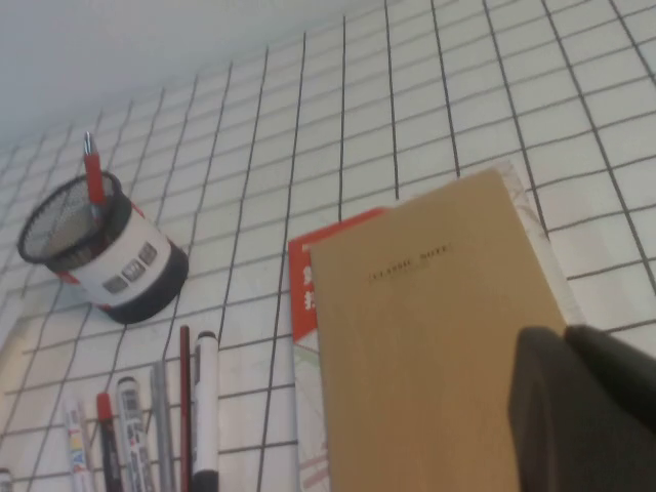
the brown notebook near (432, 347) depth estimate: 13.7 in
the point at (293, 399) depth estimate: 15.7 in
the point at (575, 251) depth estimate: 14.9 in
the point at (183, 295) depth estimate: 20.0 in
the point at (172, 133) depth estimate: 26.8 in
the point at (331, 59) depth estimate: 25.0 in
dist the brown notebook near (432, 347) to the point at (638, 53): 11.2 in
